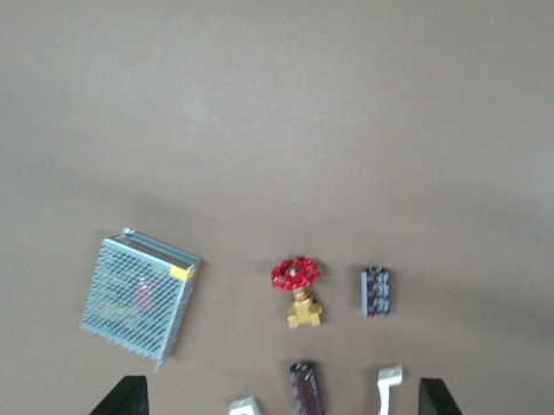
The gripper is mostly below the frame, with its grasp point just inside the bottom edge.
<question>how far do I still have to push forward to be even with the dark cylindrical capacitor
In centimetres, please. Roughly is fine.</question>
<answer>33</answer>
